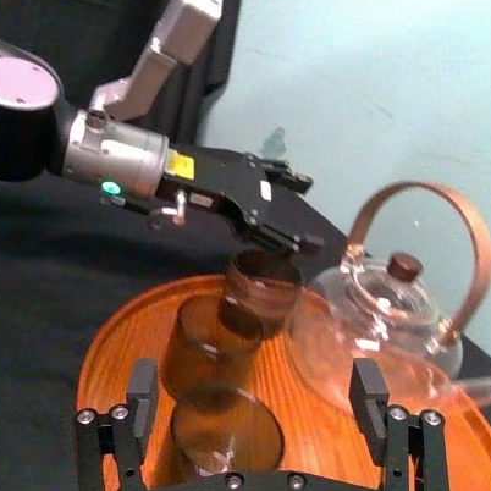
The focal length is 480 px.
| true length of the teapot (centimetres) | 19 |
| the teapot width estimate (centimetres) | 12 |
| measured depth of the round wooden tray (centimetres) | 36 |
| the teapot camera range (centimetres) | 38 |
